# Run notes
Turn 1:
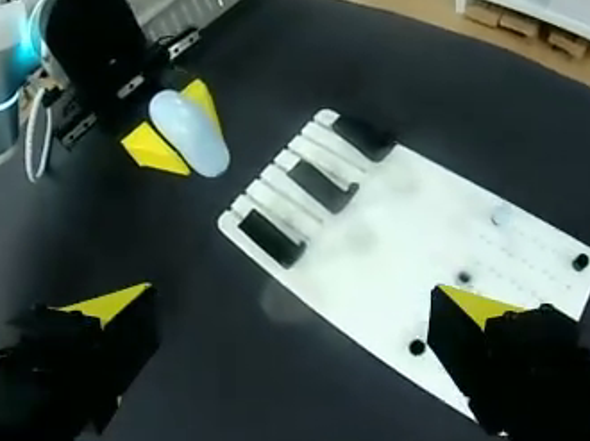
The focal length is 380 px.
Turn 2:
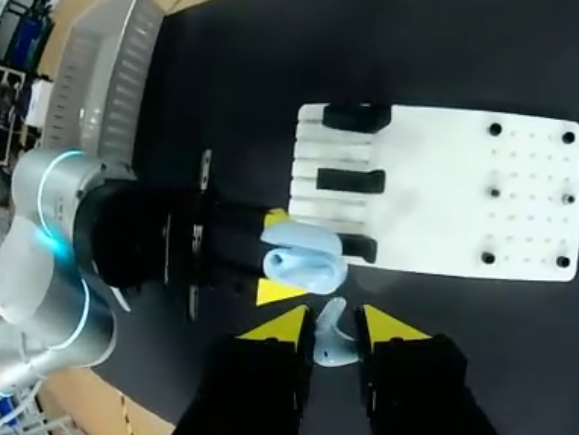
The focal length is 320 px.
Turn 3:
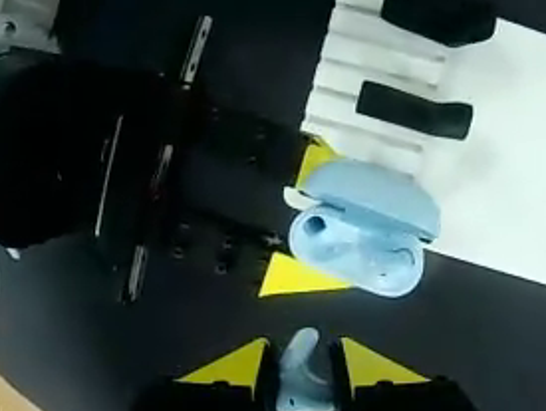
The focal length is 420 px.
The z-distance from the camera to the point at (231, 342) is 31.2cm.
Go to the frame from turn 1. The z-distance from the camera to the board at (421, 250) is 28.0cm.
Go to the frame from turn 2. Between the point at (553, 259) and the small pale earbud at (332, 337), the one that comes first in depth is the small pale earbud at (332, 337).
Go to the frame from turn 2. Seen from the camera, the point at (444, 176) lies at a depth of 26.5cm.
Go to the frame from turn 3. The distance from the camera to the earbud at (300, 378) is 10.3cm.
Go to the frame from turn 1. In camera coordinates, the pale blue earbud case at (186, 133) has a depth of 19.0cm.
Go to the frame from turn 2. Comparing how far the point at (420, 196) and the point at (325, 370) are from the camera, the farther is the point at (325, 370).
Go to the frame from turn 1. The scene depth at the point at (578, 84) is 30.5cm.
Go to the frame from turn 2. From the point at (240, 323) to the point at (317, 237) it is 22.9cm.
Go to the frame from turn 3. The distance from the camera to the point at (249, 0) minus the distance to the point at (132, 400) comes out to -7.7cm.
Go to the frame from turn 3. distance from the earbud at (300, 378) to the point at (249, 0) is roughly 26.2cm
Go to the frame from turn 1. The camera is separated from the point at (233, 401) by 27.2cm.
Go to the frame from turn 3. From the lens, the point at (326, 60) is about 25.9cm away.
